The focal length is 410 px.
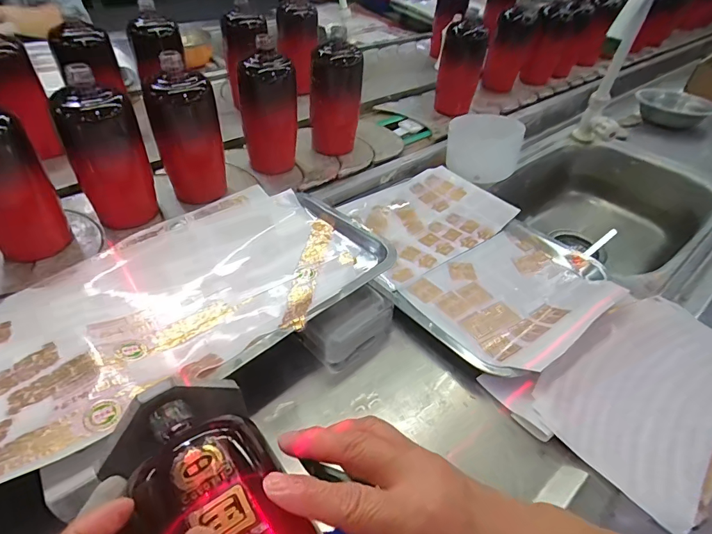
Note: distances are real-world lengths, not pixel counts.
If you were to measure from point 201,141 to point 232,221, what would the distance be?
0.12 meters

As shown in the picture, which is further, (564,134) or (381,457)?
(564,134)

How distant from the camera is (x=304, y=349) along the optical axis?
0.45 meters

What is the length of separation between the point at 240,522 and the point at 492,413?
0.27m

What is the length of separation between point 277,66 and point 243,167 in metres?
0.17

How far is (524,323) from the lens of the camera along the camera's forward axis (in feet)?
1.58

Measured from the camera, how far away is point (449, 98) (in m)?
0.88

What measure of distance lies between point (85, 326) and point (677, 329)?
64.0 centimetres

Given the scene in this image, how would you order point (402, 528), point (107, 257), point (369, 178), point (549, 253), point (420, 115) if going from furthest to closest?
1. point (420, 115)
2. point (369, 178)
3. point (549, 253)
4. point (107, 257)
5. point (402, 528)

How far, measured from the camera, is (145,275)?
0.44m

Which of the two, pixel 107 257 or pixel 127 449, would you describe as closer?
pixel 127 449

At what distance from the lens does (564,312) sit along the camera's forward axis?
483 mm

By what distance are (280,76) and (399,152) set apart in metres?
0.27

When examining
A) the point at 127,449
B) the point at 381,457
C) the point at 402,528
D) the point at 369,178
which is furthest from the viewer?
the point at 369,178

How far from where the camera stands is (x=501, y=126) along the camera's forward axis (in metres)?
0.75

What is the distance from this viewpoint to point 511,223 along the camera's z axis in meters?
0.61

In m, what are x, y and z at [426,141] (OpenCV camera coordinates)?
(0.139, -0.250, 0.819)

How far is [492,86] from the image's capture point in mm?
1116

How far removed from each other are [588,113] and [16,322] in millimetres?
1013

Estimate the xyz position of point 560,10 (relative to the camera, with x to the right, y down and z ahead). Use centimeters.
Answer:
(49.0, -61.4, 98.7)

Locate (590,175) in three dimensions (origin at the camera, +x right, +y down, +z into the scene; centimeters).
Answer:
(54.9, -21.4, 96.7)

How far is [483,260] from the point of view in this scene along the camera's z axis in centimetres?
57.7
